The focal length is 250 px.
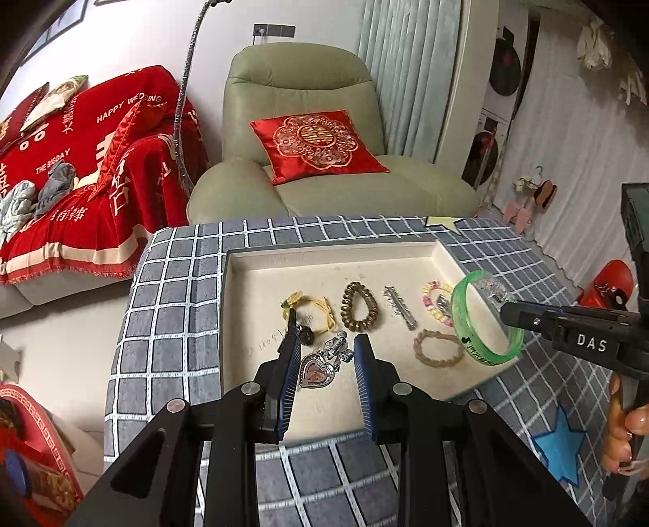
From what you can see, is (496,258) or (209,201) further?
(209,201)

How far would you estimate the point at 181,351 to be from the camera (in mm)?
208

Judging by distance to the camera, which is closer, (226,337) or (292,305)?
(226,337)

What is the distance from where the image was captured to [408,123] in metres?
1.020

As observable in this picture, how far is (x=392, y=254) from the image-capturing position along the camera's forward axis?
1.101ft

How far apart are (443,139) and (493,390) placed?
1.200m

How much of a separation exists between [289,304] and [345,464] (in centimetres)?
16.2

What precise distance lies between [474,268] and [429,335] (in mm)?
185

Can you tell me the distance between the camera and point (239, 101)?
0.829 meters

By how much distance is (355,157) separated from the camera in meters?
0.814

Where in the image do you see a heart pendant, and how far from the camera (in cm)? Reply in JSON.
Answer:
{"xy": [315, 372], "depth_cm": 12.2}

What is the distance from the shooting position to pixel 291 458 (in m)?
0.157

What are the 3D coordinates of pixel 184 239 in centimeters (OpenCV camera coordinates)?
(-21.2, -5.6, 32.6)

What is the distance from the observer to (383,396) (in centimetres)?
7.5

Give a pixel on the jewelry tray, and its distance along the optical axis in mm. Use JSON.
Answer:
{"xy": [260, 349], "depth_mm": 222}

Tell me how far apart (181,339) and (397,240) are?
0.946 ft

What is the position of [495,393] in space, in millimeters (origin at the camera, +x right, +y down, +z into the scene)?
(181, 125, 204)

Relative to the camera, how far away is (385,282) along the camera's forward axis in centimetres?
30.4

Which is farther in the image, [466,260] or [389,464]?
[466,260]
